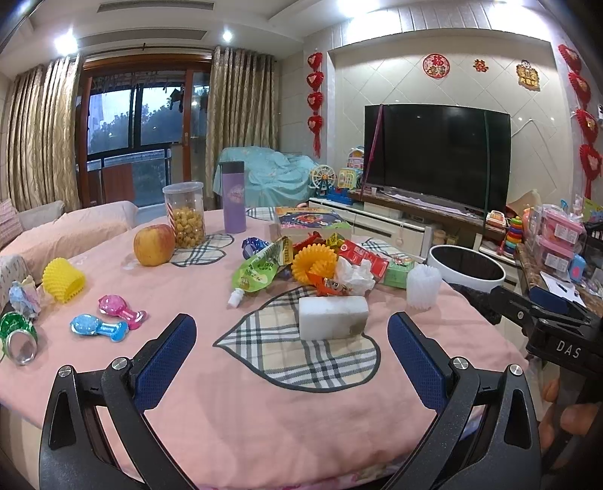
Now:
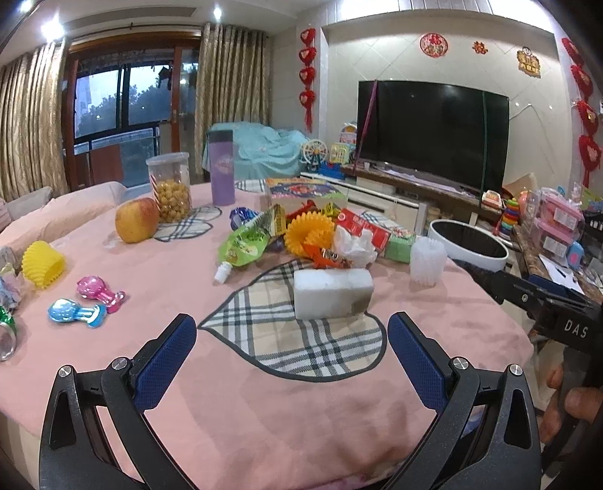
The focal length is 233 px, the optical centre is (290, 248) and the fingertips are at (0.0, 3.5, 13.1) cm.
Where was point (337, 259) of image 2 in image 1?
[338, 287]
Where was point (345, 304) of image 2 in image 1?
[344, 327]
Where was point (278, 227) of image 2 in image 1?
[286, 257]
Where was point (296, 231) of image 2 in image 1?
[301, 262]
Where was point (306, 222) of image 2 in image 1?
[311, 253]
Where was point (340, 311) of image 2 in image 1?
[339, 333]
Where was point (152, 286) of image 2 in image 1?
[170, 307]
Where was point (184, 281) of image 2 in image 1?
[200, 304]
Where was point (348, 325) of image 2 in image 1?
[346, 345]
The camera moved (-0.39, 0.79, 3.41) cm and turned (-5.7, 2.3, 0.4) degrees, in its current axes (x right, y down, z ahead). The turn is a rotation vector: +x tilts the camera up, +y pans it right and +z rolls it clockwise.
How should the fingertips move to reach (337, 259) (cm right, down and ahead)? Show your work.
Same point in image 1: (338, 287)
Lens distortion: small
Without the rotation = (338, 287) rotated by (5.7, -2.3, -0.4) degrees = (328, 263)
Disparity in x = 328 − 337 = -9 px, too small to triangulate
Depth ≈ 25.3 cm
Right of the camera = (x − centre x) × depth / focal length = (337 − 290) × 25.3 / 233 = 5.1 cm
Down from the camera = (y − centre y) × depth / focal length = (259 − 248) × 25.3 / 233 = 1.2 cm
Offset = (right, down, depth) − fingertips = (5.1, 1.2, 25.3) − (0.0, 3.5, 13.1) = (5.1, -2.3, 12.2) cm
If I closed now, would that point be between the fingertips? no
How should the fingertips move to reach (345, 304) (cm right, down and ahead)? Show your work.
Same point in image 1: (344, 327)
Lens distortion: too large to triangulate
Depth ≈ 22.5 cm
Right of the camera ≈ 5.5 cm
Down from the camera ≈ 5.7 cm
Offset = (right, down, depth) − fingertips = (5.5, 5.7, 22.5) − (0.0, 3.5, 13.1) = (5.5, 2.2, 9.4) cm
If I closed now, would that point be between the fingertips? no
